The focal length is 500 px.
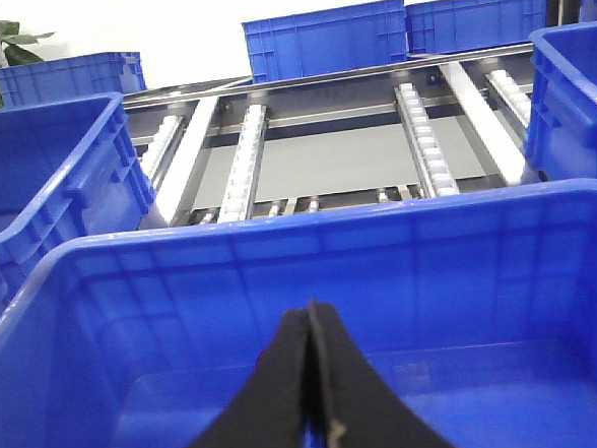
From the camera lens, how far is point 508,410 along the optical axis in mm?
405

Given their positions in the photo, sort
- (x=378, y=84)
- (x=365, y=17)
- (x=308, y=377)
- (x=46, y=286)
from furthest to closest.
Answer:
(x=365, y=17) > (x=378, y=84) > (x=46, y=286) > (x=308, y=377)

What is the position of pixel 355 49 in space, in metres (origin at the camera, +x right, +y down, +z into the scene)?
(0.156, -0.474, 1.347)

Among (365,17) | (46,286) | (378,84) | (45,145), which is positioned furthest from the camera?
(365,17)

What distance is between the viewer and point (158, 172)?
0.850 metres

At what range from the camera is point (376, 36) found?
133.5 centimetres

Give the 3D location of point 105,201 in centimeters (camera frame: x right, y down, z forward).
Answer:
(-22.8, -2.7, 59.3)

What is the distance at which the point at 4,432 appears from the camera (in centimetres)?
31.4

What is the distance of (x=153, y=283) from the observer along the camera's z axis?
41.4 cm

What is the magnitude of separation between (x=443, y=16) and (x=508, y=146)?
110.0 centimetres

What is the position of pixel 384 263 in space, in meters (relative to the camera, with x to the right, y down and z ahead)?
(0.068, 0.031, 0.397)

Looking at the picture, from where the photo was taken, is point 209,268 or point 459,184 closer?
point 209,268

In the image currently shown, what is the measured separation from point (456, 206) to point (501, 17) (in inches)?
58.50

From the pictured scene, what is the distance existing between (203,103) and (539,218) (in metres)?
0.769

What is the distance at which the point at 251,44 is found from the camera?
1.337 meters

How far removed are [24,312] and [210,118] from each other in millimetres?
650

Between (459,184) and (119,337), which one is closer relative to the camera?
(119,337)

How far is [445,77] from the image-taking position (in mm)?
937

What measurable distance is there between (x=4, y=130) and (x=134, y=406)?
1.489ft

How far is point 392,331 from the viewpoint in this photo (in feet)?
1.456

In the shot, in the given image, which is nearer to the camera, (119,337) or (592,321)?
(592,321)

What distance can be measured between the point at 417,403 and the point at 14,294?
1.155 ft

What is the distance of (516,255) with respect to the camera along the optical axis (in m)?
0.391
